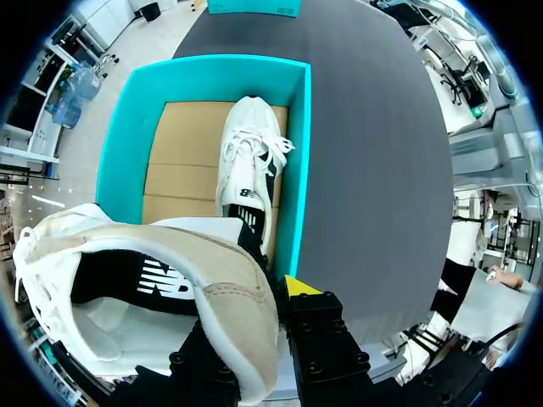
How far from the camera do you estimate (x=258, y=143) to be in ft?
0.791

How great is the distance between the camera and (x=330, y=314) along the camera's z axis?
73 mm

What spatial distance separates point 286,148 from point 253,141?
0.049 m

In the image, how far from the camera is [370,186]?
0.358 meters

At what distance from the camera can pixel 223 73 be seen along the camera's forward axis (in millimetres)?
224

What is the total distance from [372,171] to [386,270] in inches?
9.91

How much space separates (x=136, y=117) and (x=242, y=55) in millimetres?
212

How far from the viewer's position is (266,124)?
0.842ft

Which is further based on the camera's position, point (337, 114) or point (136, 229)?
point (337, 114)

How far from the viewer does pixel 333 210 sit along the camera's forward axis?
1.147 ft

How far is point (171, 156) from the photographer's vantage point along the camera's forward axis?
1.011 ft

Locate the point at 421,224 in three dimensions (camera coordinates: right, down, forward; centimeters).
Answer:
(43.9, 4.7, 38.3)

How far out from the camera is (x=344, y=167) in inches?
13.78

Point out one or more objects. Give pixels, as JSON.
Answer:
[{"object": "white shoe", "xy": [145, 289]}]

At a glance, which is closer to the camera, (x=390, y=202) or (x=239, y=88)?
(x=239, y=88)

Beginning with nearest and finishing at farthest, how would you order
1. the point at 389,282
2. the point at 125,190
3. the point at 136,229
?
the point at 136,229, the point at 125,190, the point at 389,282

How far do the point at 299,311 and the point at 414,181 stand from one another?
1.659 feet

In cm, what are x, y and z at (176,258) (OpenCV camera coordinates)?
(-4.0, 2.2, 6.8)
